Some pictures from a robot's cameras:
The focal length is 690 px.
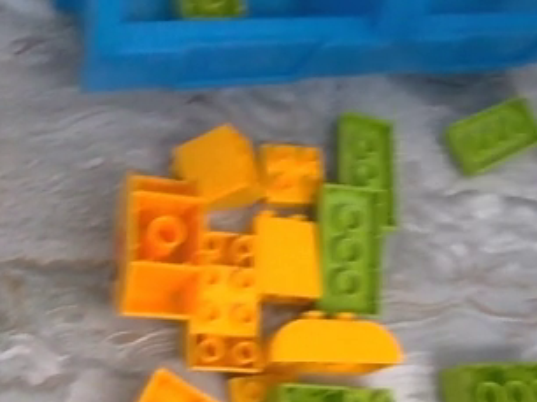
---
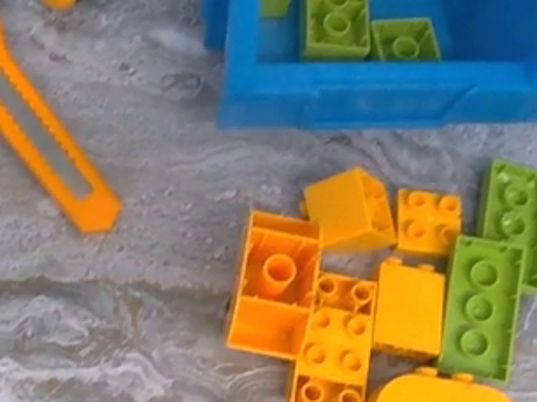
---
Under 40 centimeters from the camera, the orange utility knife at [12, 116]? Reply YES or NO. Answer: YES
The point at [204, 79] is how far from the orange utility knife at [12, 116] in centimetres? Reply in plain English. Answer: Going straight from the orange utility knife at [12, 116] to the point at [204, 79] covers 10.0 centimeters.
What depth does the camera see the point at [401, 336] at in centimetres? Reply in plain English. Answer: The camera sees the point at [401, 336] at a depth of 31.0 centimeters.
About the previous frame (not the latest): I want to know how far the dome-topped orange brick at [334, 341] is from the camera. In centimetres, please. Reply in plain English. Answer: Along the camera's viewing axis, the dome-topped orange brick at [334, 341] is 30.1 centimeters out.
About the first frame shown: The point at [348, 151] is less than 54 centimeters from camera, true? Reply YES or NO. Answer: YES
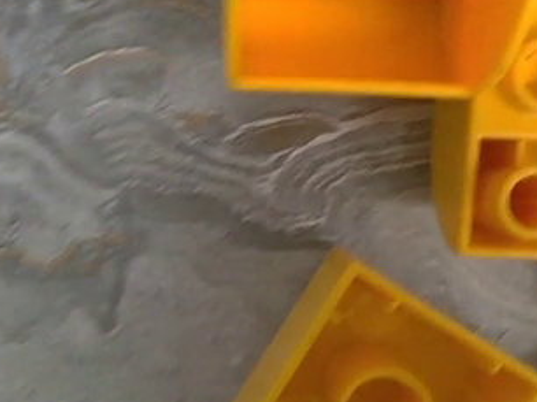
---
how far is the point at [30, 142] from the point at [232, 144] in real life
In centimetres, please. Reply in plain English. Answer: The point at [232, 144] and the point at [30, 142] are 3.3 centimeters apart.
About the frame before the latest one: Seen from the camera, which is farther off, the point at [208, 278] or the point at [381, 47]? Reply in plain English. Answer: Between the point at [208, 278] and the point at [381, 47], the one lying at greater depth is the point at [381, 47].
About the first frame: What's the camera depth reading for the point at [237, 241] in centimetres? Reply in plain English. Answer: The range from the camera to the point at [237, 241] is 31.4 centimeters.
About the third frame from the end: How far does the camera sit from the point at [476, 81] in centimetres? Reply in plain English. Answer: The z-distance from the camera to the point at [476, 81] is 44.7 centimeters.
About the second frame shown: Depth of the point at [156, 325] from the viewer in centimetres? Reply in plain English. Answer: The z-distance from the camera to the point at [156, 325] is 30.6 centimeters.
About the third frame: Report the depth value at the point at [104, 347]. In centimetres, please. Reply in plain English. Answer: The range from the camera to the point at [104, 347] is 11.3 centimeters.
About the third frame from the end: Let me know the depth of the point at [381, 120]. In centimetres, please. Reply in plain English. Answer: The point at [381, 120] has a depth from the camera of 38.6 centimeters.
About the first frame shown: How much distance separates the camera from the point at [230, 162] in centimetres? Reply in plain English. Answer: Seen from the camera, the point at [230, 162] lies at a depth of 32.0 centimeters.
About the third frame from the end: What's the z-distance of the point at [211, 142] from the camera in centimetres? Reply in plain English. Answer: The estimated depth of the point at [211, 142] from the camera is 32.5 centimeters.
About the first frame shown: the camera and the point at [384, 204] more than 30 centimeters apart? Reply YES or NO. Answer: YES
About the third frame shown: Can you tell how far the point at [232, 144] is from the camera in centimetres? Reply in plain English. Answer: The point at [232, 144] appears at a camera distance of 11.2 centimeters.
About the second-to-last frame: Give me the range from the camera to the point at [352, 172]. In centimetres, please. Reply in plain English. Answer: From where the picture was taken, the point at [352, 172] is about 32.3 centimeters away.
